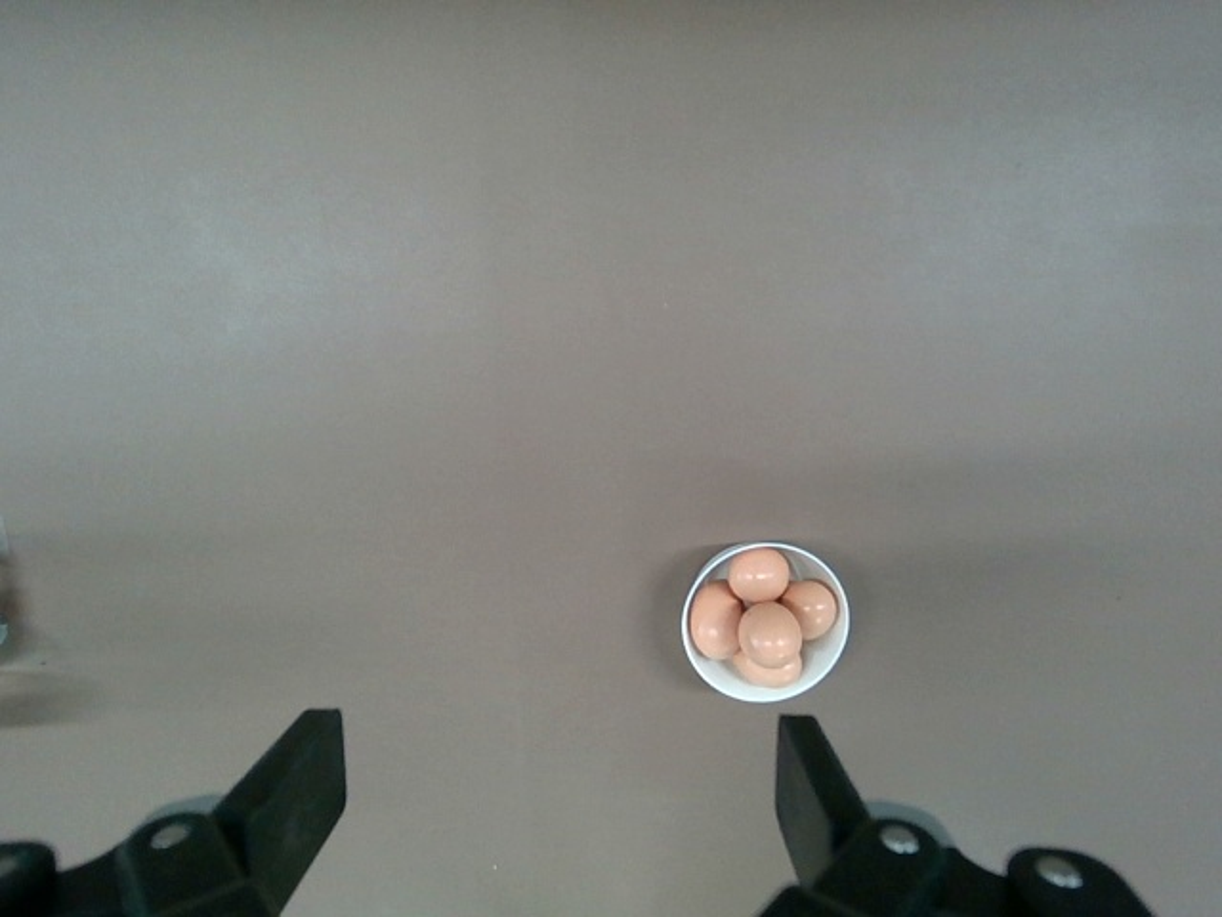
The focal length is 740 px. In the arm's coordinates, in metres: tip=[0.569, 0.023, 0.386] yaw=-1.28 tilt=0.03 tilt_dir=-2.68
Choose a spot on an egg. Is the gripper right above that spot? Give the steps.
Egg: pixel (757, 577)
Where the gripper would land: (593, 469)
Offset right in the image ≈ 0.112 m
Offset up in the image ≈ -0.070 m
Image right, in the arm's axes = (cos(yaw), sin(yaw)) = (cos(-1.28), sin(-1.28)) = (0.287, -0.958)
Image up, in the arm's axes = (-sin(yaw), cos(yaw)) = (0.958, 0.287)
Move = offset right × image right + offset up × image up = 0.112 × (0.287, -0.958) + (-0.070) × (0.958, 0.287) = (-0.035, -0.127) m
Target = tip + move = (0.569, 0.023) + (-0.035, -0.127) = (0.534, -0.104) m
Distance to move = √((-0.035)² + (-0.127)²) = 0.132 m
Lined up (within 0.02 m)? 0.132 ≥ 0.02, so no
